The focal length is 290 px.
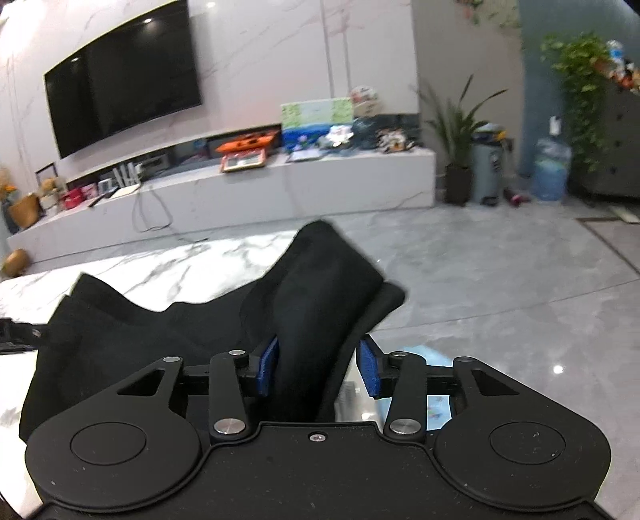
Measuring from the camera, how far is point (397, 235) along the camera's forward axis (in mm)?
1296

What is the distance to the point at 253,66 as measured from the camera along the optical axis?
1.280 m

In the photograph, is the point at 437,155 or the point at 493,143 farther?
the point at 437,155

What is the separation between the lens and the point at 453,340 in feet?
2.599

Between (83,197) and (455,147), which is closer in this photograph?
(455,147)

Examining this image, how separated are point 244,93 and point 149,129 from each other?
631mm

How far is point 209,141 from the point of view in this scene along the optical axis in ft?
4.995

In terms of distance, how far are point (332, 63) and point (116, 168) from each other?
1.459 m

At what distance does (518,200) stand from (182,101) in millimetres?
1948

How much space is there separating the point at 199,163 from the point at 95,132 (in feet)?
2.472

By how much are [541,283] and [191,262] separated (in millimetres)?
1151

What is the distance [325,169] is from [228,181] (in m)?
0.485

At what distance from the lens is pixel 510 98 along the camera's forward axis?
129.8 cm

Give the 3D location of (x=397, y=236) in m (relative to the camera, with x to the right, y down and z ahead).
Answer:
(0.338, -0.142, 1.287)

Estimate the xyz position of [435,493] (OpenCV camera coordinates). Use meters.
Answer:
(0.020, 0.040, 0.038)

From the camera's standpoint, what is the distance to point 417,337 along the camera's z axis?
0.824 m

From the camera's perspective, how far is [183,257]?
524mm

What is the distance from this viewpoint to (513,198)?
142.2 centimetres

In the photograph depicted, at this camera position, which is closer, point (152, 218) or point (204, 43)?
point (204, 43)

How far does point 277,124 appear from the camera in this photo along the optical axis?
1491 mm

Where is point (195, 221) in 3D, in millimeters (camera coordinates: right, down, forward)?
(-680, -258, 1517)
